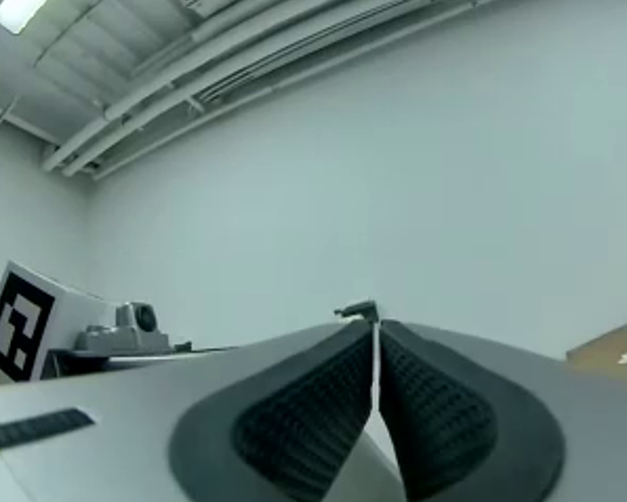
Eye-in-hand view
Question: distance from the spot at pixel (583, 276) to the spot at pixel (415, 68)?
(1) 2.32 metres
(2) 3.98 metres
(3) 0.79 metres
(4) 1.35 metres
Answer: 4

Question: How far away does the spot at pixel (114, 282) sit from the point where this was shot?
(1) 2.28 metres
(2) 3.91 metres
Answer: 1

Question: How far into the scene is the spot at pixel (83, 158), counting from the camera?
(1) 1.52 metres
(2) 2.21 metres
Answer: 2

